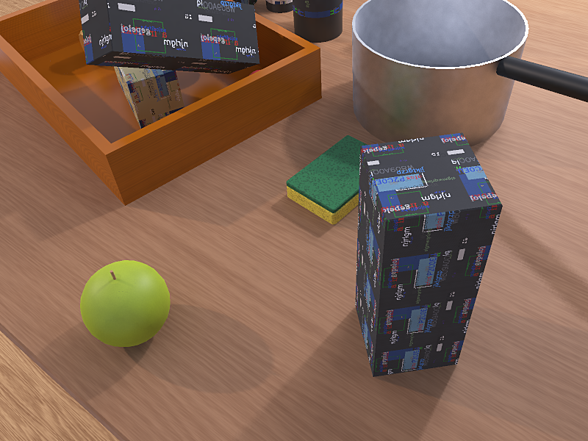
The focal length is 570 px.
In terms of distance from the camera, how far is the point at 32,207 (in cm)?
66.0

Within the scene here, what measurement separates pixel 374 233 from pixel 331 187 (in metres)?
0.232

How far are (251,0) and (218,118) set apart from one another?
1.226ft

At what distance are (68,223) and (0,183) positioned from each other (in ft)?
0.414

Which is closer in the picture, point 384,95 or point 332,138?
point 384,95

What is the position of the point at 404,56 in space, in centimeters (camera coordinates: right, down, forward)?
(15.5, -22.9, 80.4)

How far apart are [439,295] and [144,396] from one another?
26.3cm

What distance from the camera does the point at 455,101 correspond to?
2.069 ft

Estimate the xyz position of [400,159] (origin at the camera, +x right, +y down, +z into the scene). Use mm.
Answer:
(72, -41, 387)

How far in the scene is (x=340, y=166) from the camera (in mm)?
641

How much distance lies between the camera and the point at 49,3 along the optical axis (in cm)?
85.7

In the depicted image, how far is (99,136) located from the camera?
2.040 ft

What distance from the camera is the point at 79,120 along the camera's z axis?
2.116 feet

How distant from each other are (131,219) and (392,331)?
0.334m

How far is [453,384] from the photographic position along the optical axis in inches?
18.90

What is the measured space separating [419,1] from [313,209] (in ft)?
1.099

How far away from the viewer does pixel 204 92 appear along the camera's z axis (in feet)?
2.612

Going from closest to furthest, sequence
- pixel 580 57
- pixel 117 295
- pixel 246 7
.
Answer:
pixel 117 295 < pixel 246 7 < pixel 580 57

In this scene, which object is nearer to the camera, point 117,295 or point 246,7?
point 117,295

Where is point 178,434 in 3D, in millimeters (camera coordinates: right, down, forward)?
(-94, 173, 464)

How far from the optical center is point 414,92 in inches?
24.84

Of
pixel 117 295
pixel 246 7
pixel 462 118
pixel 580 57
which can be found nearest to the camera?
pixel 117 295
